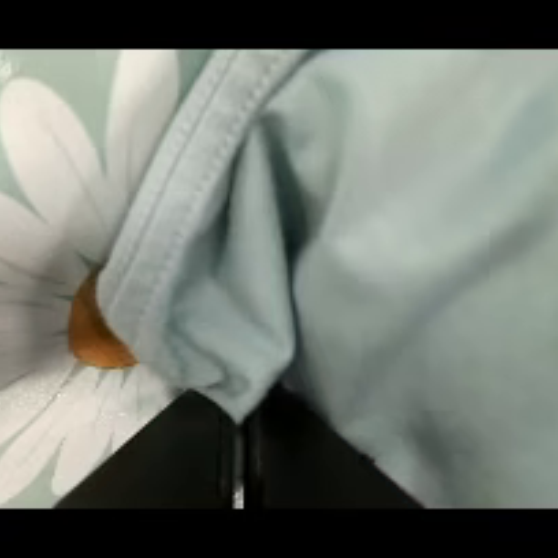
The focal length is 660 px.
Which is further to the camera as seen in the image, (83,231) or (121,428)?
(121,428)

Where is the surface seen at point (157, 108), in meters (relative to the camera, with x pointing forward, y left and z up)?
(0.119, 0.022, 0.031)

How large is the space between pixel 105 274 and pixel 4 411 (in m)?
0.04

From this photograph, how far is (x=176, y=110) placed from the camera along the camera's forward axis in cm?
12.3

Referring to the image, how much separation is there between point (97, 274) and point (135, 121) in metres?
0.03

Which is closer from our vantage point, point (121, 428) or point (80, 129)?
point (80, 129)

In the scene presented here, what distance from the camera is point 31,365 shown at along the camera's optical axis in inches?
5.33

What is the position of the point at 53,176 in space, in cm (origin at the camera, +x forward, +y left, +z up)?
(11.3, 3.9, 1.8)

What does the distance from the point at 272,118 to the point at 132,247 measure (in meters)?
0.04

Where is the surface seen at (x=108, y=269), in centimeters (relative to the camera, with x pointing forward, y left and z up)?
(12.8, 3.4, 0.2)

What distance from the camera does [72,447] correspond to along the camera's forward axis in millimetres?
162

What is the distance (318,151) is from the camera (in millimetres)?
130

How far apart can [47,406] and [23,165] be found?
0.06 metres

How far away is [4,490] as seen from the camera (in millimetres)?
153

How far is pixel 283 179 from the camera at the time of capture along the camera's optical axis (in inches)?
5.18

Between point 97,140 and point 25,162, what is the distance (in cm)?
1.3

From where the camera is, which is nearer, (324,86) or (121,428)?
(324,86)

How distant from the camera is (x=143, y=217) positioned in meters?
0.12

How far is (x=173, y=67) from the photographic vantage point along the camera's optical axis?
116 mm

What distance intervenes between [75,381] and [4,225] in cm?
5.0

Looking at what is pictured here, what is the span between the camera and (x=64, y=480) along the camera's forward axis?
16.8 centimetres
